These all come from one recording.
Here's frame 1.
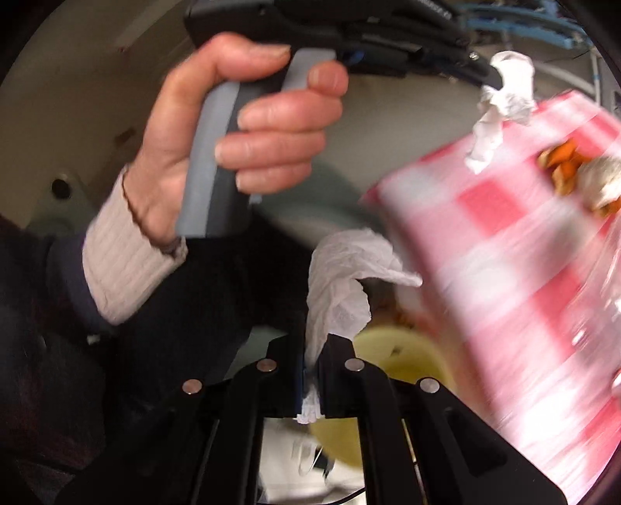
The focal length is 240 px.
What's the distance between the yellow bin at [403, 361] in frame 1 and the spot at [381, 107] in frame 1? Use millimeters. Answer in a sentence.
A straight line from the yellow bin at [403, 361] in frame 1 to the spot at [381, 107] in frame 1 would be 1443 mm long.
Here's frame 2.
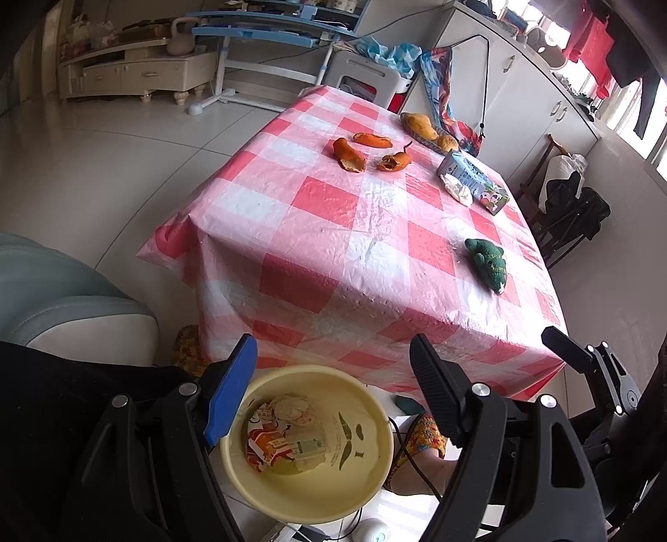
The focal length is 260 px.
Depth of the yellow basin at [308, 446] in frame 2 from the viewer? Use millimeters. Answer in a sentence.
The distance from the camera to the yellow basin at [308, 446] in frame 2 is 389 mm.
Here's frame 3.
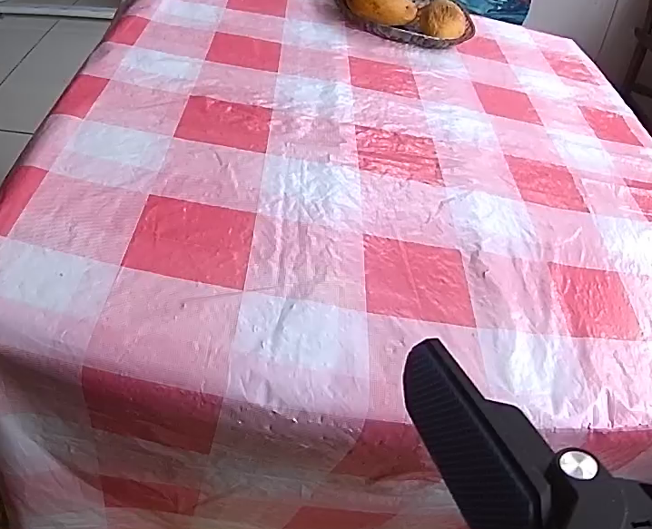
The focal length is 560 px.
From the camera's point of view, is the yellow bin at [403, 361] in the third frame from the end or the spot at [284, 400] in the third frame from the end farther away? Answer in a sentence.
Of the spot at [284, 400] in the third frame from the end and the yellow bin at [403, 361] in the third frame from the end, the one farther from the camera is the yellow bin at [403, 361] in the third frame from the end.
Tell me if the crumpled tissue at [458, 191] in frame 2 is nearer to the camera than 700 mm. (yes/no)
Yes
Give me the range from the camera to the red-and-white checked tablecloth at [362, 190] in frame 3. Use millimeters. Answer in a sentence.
The z-distance from the camera to the red-and-white checked tablecloth at [362, 190] in frame 3 is 315 mm.
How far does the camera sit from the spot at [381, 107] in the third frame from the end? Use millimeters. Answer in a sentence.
From the lens, the spot at [381, 107] in the third frame from the end is about 1224 mm away.
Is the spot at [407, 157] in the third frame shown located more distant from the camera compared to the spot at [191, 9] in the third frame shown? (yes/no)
No
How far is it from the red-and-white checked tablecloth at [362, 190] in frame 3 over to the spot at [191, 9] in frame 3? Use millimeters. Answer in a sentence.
The distance of the red-and-white checked tablecloth at [362, 190] in frame 3 from the spot at [191, 9] in frame 3 is about 258 mm.
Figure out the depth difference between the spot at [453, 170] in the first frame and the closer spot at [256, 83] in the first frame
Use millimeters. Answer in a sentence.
Behind the spot at [256, 83] in the first frame, at a greater camera distance, sits the spot at [453, 170] in the first frame, by 99 mm.
